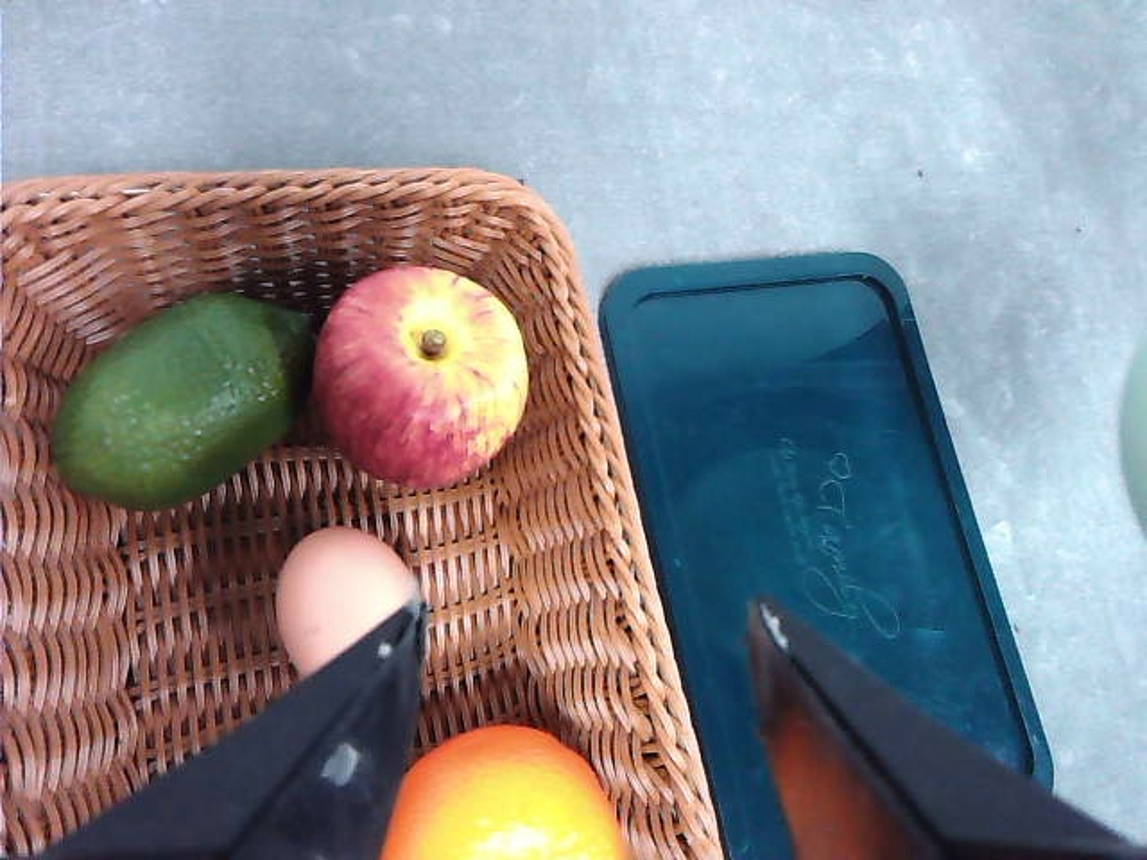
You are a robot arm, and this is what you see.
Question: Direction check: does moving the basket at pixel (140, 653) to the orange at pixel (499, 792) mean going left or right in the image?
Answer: right

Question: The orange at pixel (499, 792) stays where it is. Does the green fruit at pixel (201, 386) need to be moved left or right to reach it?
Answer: right

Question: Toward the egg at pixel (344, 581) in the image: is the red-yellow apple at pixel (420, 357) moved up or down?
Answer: down

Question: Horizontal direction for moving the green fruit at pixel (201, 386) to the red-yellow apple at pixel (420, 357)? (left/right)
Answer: right

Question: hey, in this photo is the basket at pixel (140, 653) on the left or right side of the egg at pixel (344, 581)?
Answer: left

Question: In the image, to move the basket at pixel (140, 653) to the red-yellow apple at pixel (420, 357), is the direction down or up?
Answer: up

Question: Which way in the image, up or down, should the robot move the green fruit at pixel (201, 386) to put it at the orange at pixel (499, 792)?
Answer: down

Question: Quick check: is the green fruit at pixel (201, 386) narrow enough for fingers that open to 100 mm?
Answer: yes

